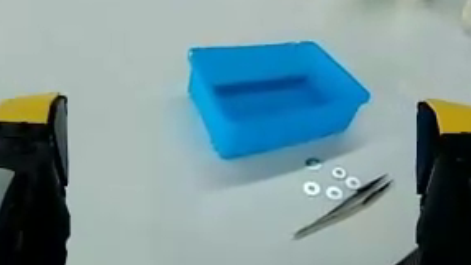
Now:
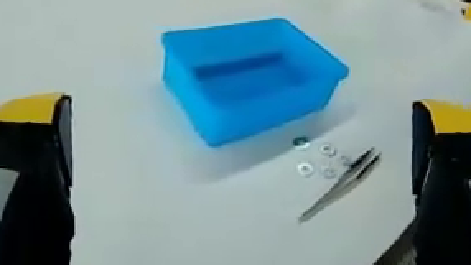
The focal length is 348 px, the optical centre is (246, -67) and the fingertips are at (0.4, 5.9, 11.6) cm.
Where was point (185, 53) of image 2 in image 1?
[208, 70]
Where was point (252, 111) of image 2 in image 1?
[268, 128]
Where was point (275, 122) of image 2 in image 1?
[291, 141]
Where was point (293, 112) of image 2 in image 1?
[311, 133]
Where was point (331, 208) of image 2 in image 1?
[331, 229]
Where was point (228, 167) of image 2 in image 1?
[238, 180]
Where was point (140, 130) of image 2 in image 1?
[158, 139]
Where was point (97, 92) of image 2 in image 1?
[122, 101]
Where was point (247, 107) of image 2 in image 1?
[264, 125]
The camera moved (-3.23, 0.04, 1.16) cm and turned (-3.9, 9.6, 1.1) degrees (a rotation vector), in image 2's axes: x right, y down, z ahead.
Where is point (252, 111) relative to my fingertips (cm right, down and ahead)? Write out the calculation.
Match in image 1: (268, 128)
Lens distortion: noticeable, but triangulation still works here
Without the rotation = (268, 128) rotated by (3.9, -9.6, -1.1) degrees = (213, 99)
Disparity in x = 213 - 252 = -39 px
Pixels from centre = 213 - 246 = -33 px
Depth = (focal length * move right - pixels from centre * move ahead) / disparity = (348 * (-3.23) - (-33) * 1.16) / (-39) = (-1124.04 - (-38.28)) / (-39) = -1085.76 / (-39) = 27.8 cm
Right of the camera ≈ 0.5 cm
Down from the camera ≈ 15.6 cm
From the fingertips = (right, down, depth) - fingertips = (0.5, 15.6, 27.8) - (0.4, 5.9, 11.6) = (0.1, 9.7, 16.2) cm
If I closed now, would that point be between the fingertips? no
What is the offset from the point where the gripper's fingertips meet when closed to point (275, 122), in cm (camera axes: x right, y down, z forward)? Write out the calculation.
Match in image 1: (291, 141)
Lens distortion: too large to triangulate
Depth ≈ 30.2 cm
Right of the camera ≈ 2.8 cm
Down from the camera ≈ 18.3 cm
From the fingertips = (right, down, depth) - fingertips = (2.8, 18.3, 30.2) - (0.4, 5.9, 11.6) = (2.4, 12.4, 18.6) cm
If I closed now, would that point be between the fingertips? no
